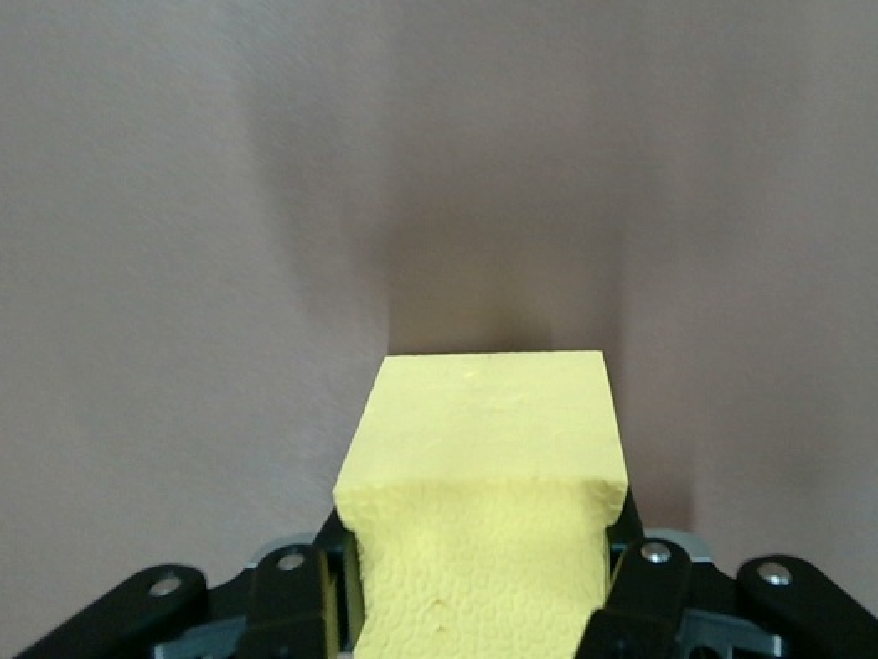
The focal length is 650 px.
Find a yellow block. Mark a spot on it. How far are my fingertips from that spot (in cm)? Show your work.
Where the fingertips would meet: pixel (490, 495), depth ≈ 16.4 cm
Yellow block: pixel (480, 492), depth ≈ 11.9 cm
Ahead = object depth − fingertip depth = 11.9 − 16.4 = -4.5 cm
Right of the fingertips ≈ 0.1 cm
Down from the fingertips ≈ -1.7 cm
Straight-line distance = √(ahead² + right² + down²) = √((-4.5)² + 0.1² + (-1.7)²) = 4.8 cm
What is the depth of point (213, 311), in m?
0.173
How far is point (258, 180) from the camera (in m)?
0.168
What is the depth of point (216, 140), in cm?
16.4
